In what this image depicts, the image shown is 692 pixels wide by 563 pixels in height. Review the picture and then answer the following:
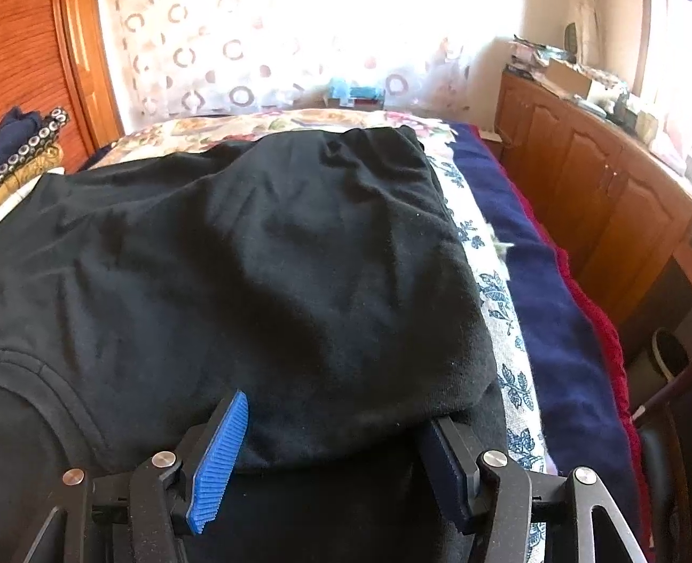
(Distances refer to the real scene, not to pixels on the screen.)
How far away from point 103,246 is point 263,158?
4.89 inches

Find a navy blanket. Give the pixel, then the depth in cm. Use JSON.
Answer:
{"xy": [540, 278], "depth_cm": 55.5}

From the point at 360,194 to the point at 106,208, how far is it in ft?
0.624

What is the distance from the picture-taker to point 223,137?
3.433 feet

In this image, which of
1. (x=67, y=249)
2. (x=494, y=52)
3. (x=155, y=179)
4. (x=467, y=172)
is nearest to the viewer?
(x=67, y=249)

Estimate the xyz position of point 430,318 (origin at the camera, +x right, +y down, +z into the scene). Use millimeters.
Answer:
(32, 14, 124)

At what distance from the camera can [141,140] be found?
3.448 feet

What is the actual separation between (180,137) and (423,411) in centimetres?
132.4

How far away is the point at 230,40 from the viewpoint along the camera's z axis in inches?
56.76

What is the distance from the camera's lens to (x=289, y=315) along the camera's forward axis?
0.130m

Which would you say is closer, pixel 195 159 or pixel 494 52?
pixel 195 159

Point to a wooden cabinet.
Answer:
(620, 198)

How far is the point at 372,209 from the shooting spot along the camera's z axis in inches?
6.70

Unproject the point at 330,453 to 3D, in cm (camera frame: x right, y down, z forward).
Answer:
(-0.5, 5.6, 9.8)

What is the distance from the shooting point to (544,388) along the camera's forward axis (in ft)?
1.280

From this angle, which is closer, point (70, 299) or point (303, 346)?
point (303, 346)

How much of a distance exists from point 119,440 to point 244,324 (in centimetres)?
7.3

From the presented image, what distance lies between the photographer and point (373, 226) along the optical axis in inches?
6.35

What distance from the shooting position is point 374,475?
9.9 cm
